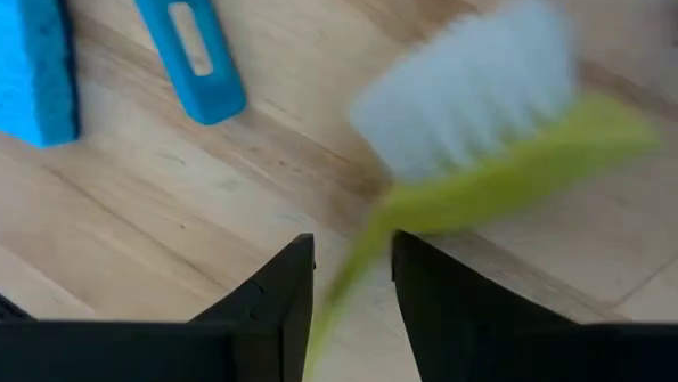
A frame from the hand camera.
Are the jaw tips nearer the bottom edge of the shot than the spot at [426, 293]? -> No.
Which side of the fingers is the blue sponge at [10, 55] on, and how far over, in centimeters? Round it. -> I need to move sideways to line up with the blue sponge at [10, 55], and the move is 10 cm to the left.
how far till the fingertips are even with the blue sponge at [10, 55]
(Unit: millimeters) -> For the fingertips to be even with the blue sponge at [10, 55], the arm must advance 23 mm.
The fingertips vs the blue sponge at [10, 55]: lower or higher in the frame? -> In the frame, the fingertips appear lower than the blue sponge at [10, 55].
